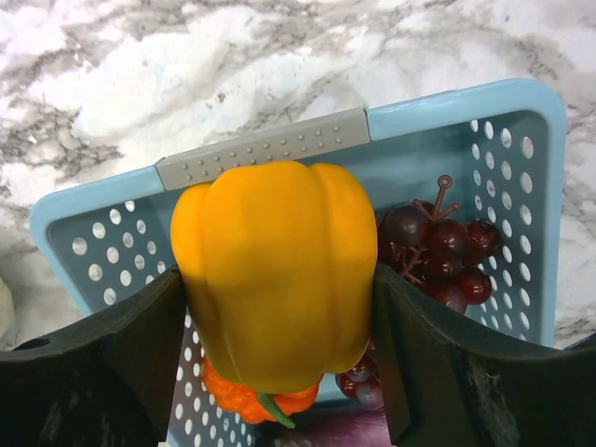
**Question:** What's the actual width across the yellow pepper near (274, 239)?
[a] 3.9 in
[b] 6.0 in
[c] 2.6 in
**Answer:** c

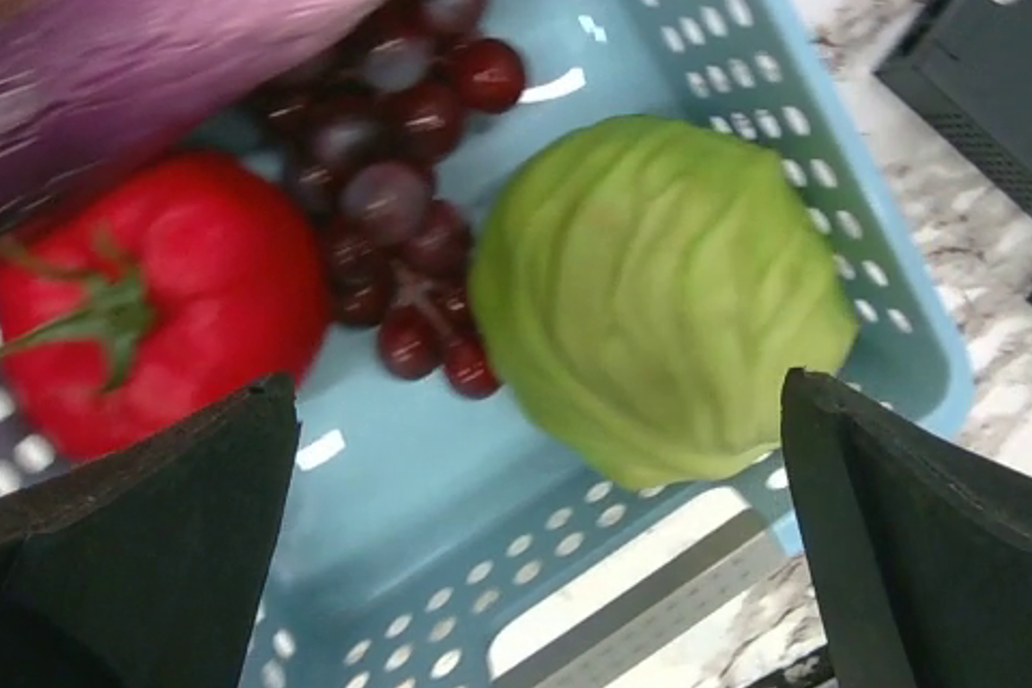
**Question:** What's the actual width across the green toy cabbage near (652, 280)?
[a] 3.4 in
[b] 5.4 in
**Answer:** a

